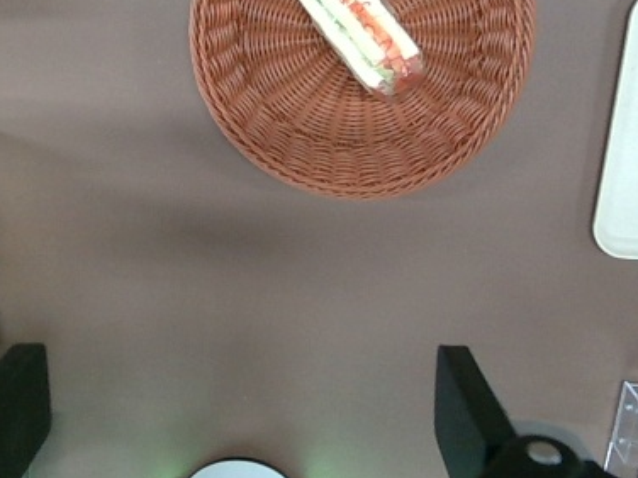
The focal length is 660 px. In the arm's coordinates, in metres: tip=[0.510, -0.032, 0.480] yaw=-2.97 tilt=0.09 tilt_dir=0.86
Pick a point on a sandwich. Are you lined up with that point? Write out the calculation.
Sandwich: pixel (355, 17)
Spot straight below the gripper: (314, 90)
Offset right in the image ≈ 0.035 m
Offset up in the image ≈ 0.070 m
Image right, in the arm's axes = (cos(yaw), sin(yaw)) = (cos(-2.97), sin(-2.97)) = (-0.985, -0.171)
Image up, in the arm's axes = (-sin(yaw), cos(yaw)) = (0.171, -0.985)
Move = offset right × image right + offset up × image up = 0.035 × (-0.985, -0.171) + 0.070 × (0.171, -0.985) = (-0.023, -0.075) m
Target = tip + move = (0.510, -0.032) + (-0.023, -0.075) = (0.487, -0.107) m
Length of the move = √((-0.023)² + (-0.075)²) = 0.078 m
Lined up (within 0.02 m)? 0.078 ≥ 0.02, so no
